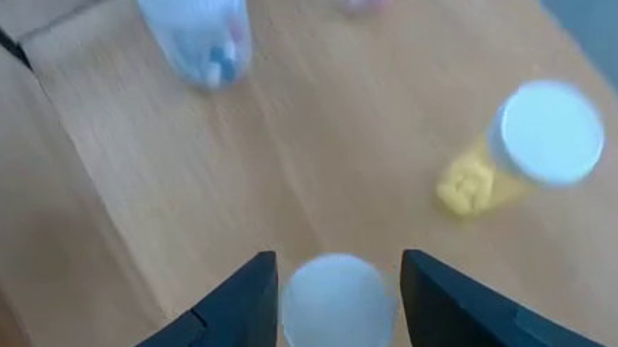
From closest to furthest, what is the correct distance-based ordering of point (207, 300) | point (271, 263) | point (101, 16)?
point (207, 300)
point (271, 263)
point (101, 16)

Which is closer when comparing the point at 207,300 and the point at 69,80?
the point at 207,300

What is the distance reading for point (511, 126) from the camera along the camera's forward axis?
11.3 cm

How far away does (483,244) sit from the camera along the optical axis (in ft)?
0.541

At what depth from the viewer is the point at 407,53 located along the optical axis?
0.603 ft

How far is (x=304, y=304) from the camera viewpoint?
0.094 meters

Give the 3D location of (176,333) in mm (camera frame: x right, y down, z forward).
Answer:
(-19, 23, 65)

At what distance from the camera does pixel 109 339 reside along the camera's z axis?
284mm

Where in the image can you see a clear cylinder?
[183, 2]

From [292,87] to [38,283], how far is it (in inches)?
9.09

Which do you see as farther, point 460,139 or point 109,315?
point 109,315

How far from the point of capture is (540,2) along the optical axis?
191 millimetres

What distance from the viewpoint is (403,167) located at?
171 mm

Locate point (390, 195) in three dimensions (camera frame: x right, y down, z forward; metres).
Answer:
(0.030, 0.008, 0.169)

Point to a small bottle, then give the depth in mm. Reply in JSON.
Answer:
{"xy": [336, 315], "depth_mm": 94}

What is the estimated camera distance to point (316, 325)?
0.093 metres

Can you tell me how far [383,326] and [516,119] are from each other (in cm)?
6.1

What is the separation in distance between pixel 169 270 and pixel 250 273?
80 mm

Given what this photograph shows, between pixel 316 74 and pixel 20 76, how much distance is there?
0.857 ft
